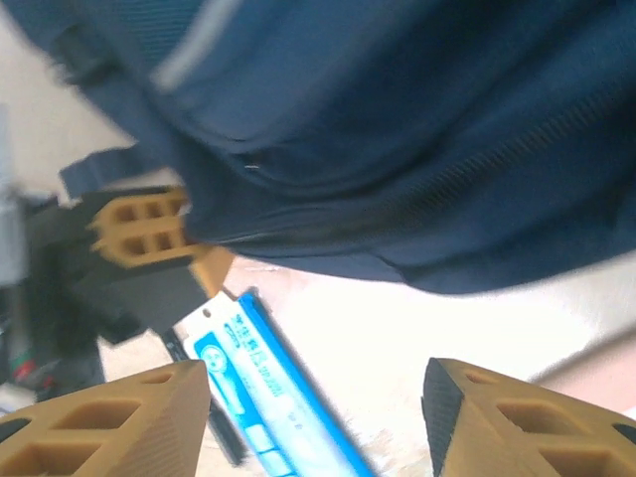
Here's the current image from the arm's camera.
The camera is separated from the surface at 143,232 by 17.0 centimeters.
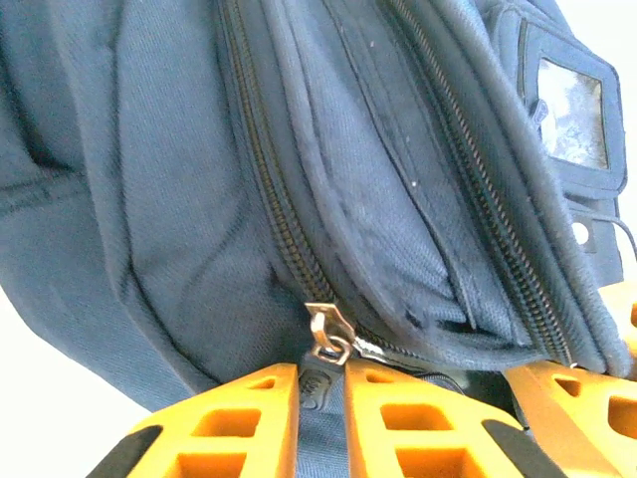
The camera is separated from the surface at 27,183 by 11.6 centimeters.
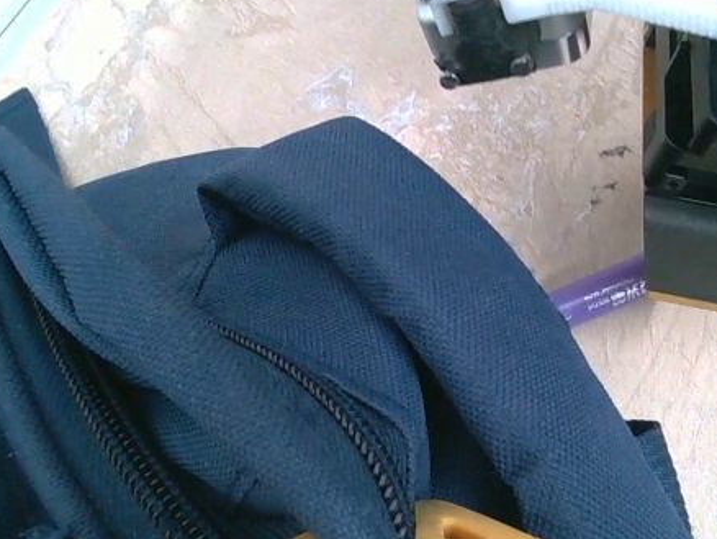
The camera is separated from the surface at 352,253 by 10.1 centimeters.
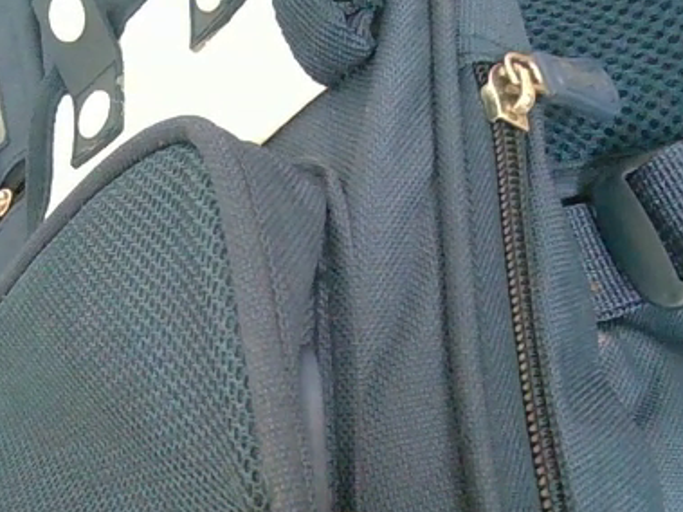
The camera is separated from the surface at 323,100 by 13.7 centimeters.
